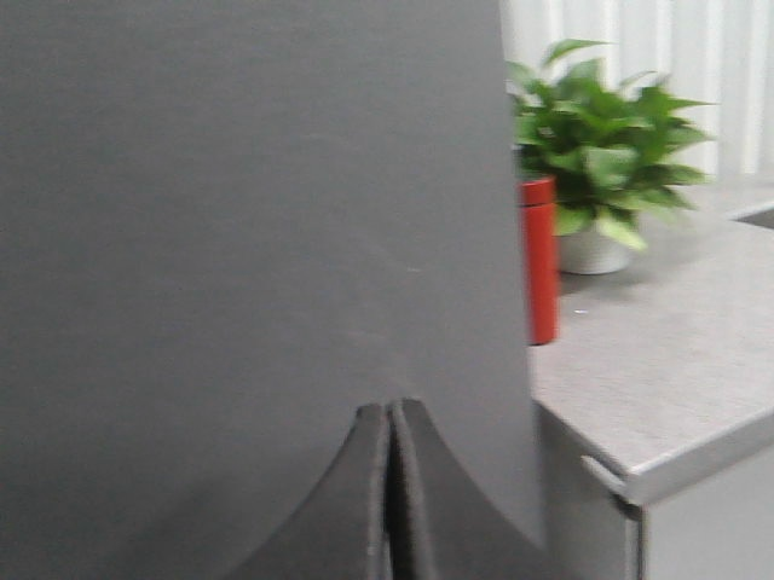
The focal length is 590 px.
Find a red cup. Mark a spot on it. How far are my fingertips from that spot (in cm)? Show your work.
Where the fingertips would meet: at (395, 438), depth: about 11.7 cm
Red cup: at (541, 259), depth: about 77.0 cm
Forward = object depth - fingertip depth = 77.0 - 11.7 = 65.3 cm
Right of the fingertips: about 19.4 cm
Down from the fingertips: about -5.6 cm
Distance = sqrt(forward^2 + right^2 + down^2) = sqrt(65.3^2 + 19.4^2 + (-5.6)^2) = 68.4 cm
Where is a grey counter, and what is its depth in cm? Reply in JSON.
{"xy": [665, 364], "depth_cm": 73.2}
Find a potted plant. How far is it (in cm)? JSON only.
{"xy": [599, 145], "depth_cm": 88.6}
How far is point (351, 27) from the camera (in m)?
0.323
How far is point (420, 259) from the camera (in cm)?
38.3
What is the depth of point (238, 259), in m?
0.308
